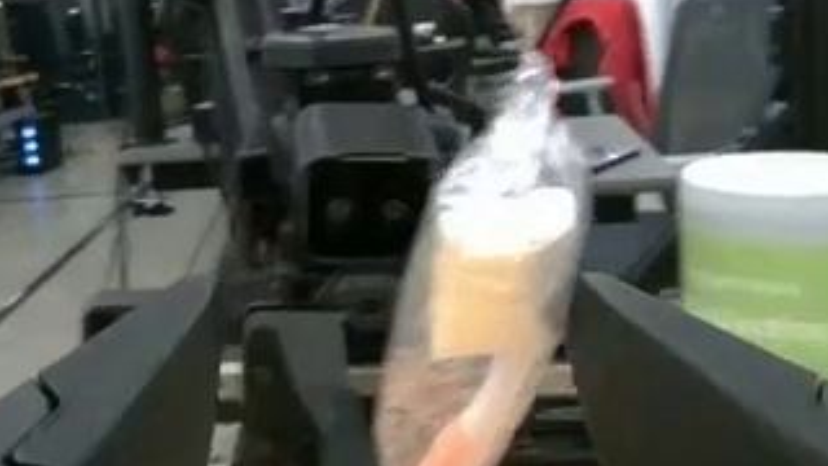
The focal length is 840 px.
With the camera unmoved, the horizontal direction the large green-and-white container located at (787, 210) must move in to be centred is left.
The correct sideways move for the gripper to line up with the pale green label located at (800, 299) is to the right.
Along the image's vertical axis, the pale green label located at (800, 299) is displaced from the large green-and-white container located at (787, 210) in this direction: down.
